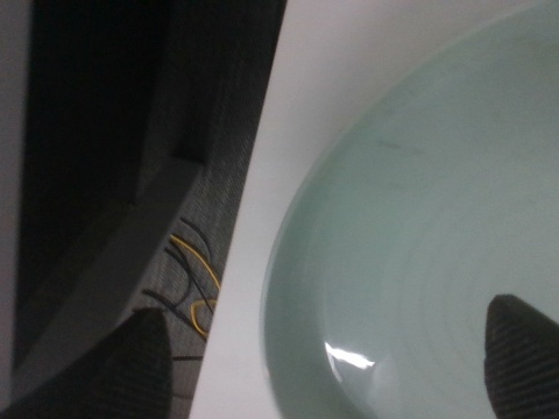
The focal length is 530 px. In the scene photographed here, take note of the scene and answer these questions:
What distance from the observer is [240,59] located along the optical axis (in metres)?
0.810

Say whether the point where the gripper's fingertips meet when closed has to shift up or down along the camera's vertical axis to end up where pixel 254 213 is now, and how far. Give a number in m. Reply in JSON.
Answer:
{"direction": "up", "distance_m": 0.030}

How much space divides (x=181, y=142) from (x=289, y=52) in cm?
76.1

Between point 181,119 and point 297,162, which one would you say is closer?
point 297,162

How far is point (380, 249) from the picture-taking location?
6.36 inches

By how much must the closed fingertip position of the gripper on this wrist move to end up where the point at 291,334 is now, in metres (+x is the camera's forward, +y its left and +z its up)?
(0.051, 0.008, -0.009)

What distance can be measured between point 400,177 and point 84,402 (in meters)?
0.098

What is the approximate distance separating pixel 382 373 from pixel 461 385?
0.028 metres

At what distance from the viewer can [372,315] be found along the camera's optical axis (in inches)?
6.75

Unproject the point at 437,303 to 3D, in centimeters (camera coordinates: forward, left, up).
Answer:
(16.7, -5.1, -3.0)

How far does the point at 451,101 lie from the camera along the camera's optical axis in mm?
131

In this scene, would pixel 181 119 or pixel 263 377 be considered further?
pixel 181 119

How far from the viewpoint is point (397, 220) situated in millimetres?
157

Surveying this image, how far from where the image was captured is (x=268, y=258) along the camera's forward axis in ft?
0.549

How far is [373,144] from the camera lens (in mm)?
141

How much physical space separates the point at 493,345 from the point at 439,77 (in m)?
0.065

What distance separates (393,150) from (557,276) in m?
0.068

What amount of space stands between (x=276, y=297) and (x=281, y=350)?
0.069 ft

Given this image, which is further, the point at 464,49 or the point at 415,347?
the point at 415,347

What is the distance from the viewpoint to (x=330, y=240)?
0.159 meters

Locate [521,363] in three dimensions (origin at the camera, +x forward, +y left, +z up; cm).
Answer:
(10.0, -4.7, -3.0)

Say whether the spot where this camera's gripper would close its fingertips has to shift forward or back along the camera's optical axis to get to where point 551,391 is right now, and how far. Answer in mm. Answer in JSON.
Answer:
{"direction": "back", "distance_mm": 29}

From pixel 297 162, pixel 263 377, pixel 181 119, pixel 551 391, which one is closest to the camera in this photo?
pixel 551 391

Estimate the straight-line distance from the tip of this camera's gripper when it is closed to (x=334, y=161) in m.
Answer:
0.049

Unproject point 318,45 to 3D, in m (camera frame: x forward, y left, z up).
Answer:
(0.143, -0.011, 0.044)

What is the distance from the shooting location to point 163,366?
120 mm

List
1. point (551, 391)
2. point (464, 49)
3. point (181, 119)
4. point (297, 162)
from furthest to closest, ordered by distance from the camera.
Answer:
1. point (181, 119)
2. point (297, 162)
3. point (464, 49)
4. point (551, 391)
